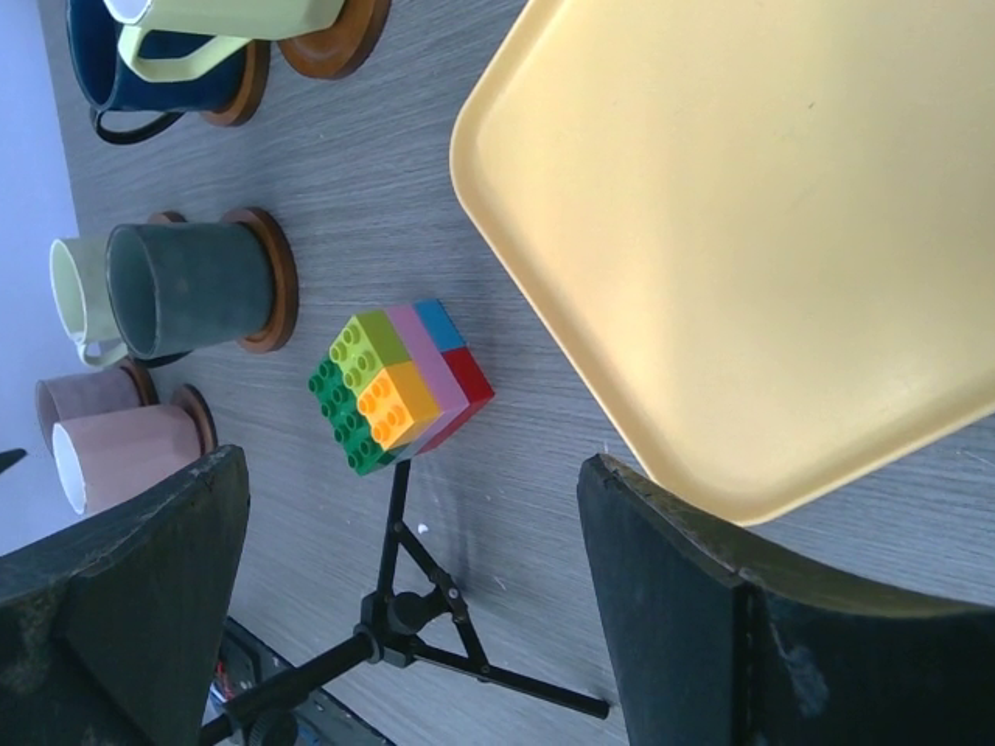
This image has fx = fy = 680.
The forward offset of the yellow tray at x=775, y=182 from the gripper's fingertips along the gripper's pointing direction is 12.0 centimeters.
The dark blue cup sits 40.8 centimeters from the camera.
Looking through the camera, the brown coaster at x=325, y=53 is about 37.9 centimeters away.
